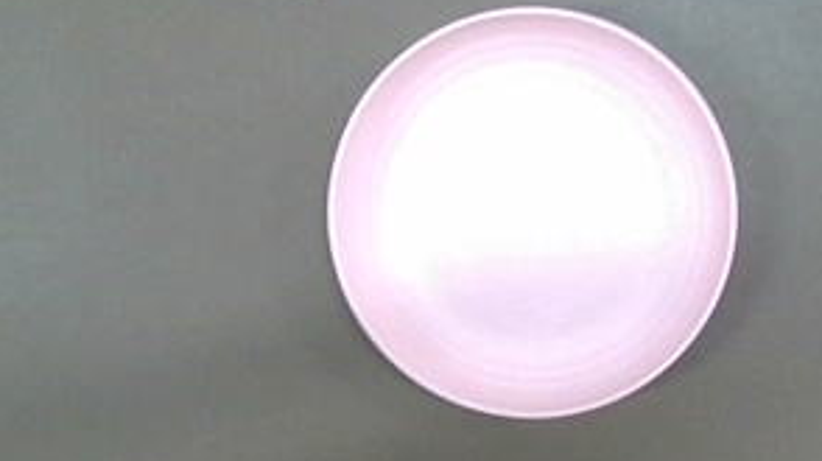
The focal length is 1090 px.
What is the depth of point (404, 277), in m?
0.545
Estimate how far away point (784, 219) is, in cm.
54.2
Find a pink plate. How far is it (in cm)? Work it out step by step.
Position in the image: (532, 180)
Opposite edges: (328, 213), (736, 213)
Size in pixels = 736 - 328 = 408 px
Actual size ≈ 19.9 cm
Distance from the camera = focal length × actual size / size in pixels = 1090 × 19.9 / 408 = 53.2 cm
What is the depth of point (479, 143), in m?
0.534
